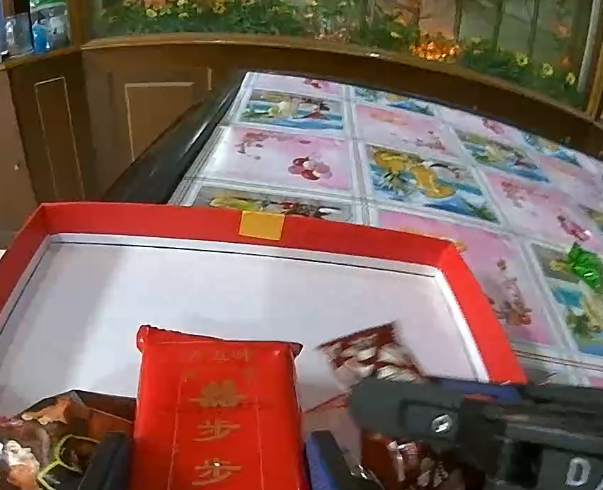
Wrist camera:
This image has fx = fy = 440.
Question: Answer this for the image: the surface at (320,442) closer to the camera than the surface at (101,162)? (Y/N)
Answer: Y

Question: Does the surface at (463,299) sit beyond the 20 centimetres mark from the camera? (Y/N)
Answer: Y

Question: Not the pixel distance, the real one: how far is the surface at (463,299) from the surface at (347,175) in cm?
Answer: 18.7

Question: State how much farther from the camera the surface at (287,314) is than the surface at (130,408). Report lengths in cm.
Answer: 10.0

